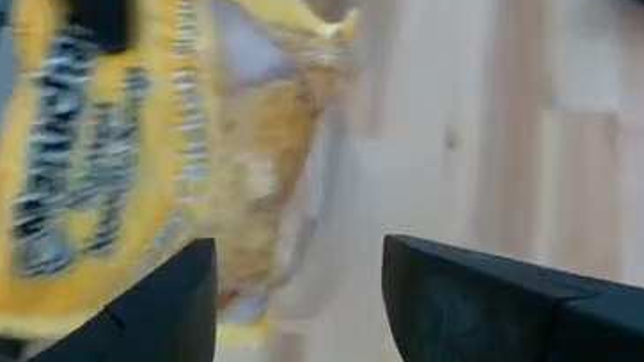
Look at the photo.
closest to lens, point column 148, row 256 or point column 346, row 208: point column 148, row 256
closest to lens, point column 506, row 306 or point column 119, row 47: point column 506, row 306
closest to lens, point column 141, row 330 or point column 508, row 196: point column 141, row 330
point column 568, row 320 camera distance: 2.5 inches
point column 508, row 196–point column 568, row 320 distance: 13.6 inches
